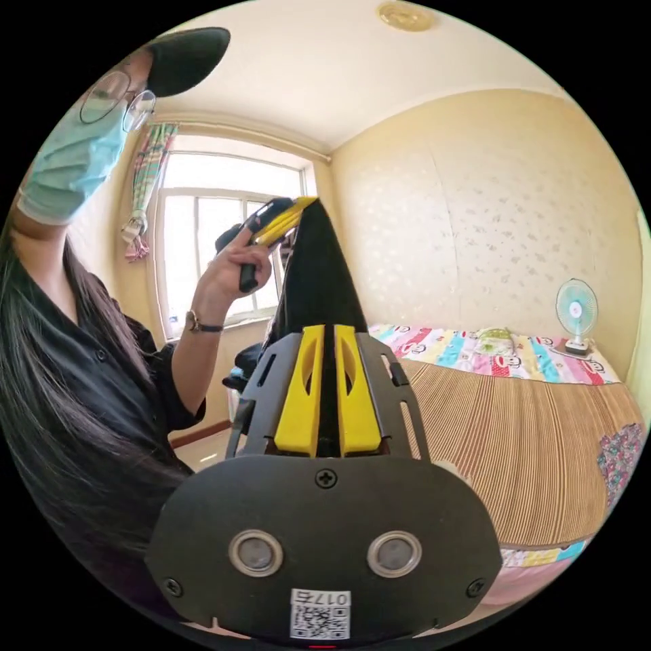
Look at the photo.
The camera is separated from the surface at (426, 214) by 4.8 feet.
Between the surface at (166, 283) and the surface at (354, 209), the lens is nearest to the surface at (166, 283).
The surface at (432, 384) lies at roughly 2.6 feet from the camera.
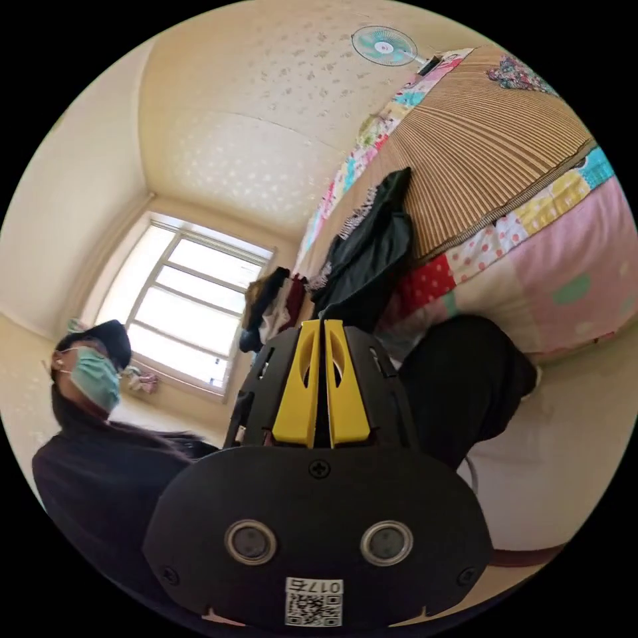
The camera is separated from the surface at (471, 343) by 0.6 feet.
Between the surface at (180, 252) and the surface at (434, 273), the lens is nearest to the surface at (434, 273).
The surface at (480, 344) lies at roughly 0.6 feet from the camera.
